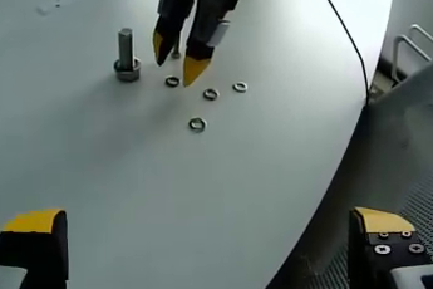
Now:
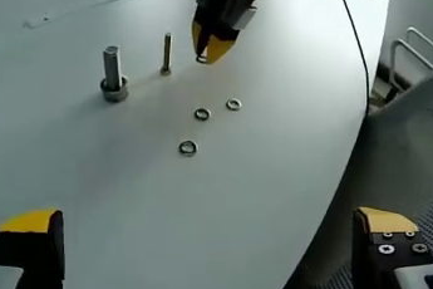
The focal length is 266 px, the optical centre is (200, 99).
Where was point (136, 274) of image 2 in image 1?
[142, 246]
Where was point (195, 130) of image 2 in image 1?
[203, 109]
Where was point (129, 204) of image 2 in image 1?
[138, 179]
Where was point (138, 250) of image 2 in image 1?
[145, 223]
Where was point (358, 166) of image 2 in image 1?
[357, 152]
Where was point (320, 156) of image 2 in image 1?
[321, 140]
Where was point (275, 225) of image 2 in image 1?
[277, 203]
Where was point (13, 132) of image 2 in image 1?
[24, 112]
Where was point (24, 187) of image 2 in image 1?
[35, 164]
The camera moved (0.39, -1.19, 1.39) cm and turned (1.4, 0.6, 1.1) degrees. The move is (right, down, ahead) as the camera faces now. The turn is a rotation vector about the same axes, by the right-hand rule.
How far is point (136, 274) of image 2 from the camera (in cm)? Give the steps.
In image 1: (142, 246)
Lens distortion: too large to triangulate
Depth by eye ≈ 17.0 cm
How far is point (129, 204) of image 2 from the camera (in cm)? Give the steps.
In image 1: (138, 179)
Lens distortion: too large to triangulate
Depth by eye ≈ 21.8 cm
